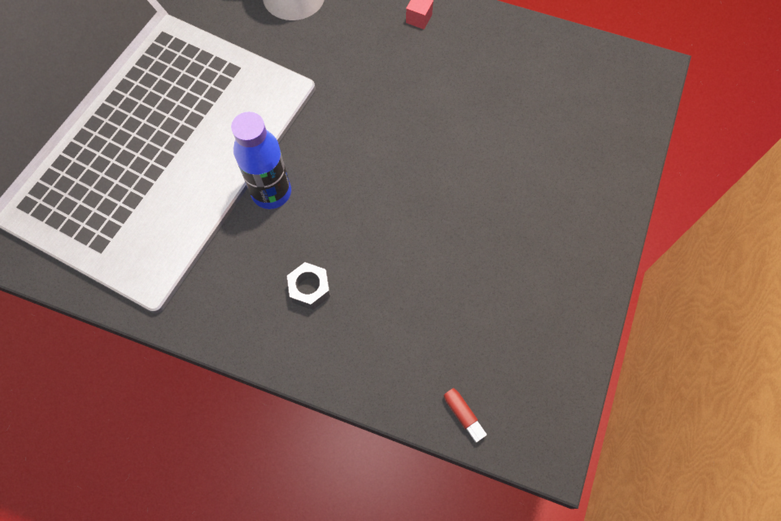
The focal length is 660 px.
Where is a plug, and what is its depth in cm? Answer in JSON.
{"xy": [464, 414], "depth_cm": 61.5}
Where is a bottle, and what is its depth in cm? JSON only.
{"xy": [260, 161], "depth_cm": 62.3}
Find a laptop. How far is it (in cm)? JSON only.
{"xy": [126, 137], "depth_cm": 72.8}
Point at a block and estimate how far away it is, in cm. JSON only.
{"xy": [419, 12], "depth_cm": 77.8}
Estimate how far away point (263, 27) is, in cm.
80.0
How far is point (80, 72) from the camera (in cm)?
73.0
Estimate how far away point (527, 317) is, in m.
0.665
